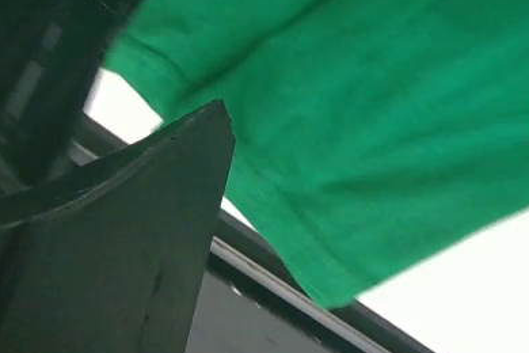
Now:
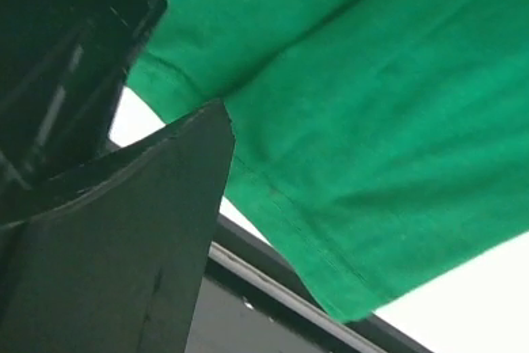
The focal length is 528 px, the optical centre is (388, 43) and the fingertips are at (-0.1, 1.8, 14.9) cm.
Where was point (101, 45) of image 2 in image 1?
[77, 24]
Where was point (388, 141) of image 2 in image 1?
[370, 129]
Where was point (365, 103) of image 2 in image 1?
[347, 91]
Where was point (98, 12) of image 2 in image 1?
out of view
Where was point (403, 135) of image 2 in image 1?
[384, 122]
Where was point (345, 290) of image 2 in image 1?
[328, 276]
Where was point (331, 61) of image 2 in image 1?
[313, 50]
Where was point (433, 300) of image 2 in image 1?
[415, 288]
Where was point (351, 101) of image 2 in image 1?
[334, 88]
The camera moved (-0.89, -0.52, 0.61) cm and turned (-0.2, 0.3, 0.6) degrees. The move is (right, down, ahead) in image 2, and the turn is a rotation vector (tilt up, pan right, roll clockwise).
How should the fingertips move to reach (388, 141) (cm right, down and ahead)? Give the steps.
Match in image 1: (370, 129)
Lens distortion: small
With the camera's turn undone = (370, 129) rotated by (0.2, -0.3, -0.6) degrees = (368, 127)
Parallax in x = 368 - 388 = -20 px
Pixels from centre = 368 - 388 = -20 px
Depth = (focal length * move right - pixels from centre * move ahead) / parallax = (528 * (-0.89) - (-20) * 0.61) / (-20) = (-469.92 - (-12.2)) / (-20) = -457.72 / (-20) = 22.9 cm
Right of the camera = (x - centre x) * depth / focal length = (388 - 388) * 22.9 / 528 = 0.0 cm
Down from the camera = (y - centre y) * depth / focal length = (141 - 43) * 22.9 / 528 = 4.3 cm
Offset = (right, down, depth) - fingertips = (0.0, 4.3, 22.9) - (-0.1, 1.8, 14.9) = (0.1, 2.5, 8.0) cm
Between the fingers? no
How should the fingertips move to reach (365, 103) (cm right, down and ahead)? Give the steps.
Match in image 1: (347, 91)
Lens distortion: small
With the camera's turn undone = (347, 91) rotated by (0.2, -0.3, -0.6) degrees = (345, 90)
Parallax in x = 345 - 365 = -20 px
Pixels from centre = 345 - 388 = -43 px
Depth = (focal length * move right - pixels from centre * move ahead) / parallax = (528 * (-0.89) - (-43) * 0.61) / (-20) = (-469.92 - (-26.23)) / (-20) = -443.69 / (-20) = 22.2 cm
Right of the camera = (x - centre x) * depth / focal length = (365 - 388) * 22.2 / 528 = -1.0 cm
Down from the camera = (y - centre y) * depth / focal length = (103 - 43) * 22.2 / 528 = 2.5 cm
Offset = (right, down, depth) - fingertips = (-1.0, 2.5, 22.2) - (-0.1, 1.8, 14.9) = (-0.9, 0.7, 7.3) cm
Between the fingers? no
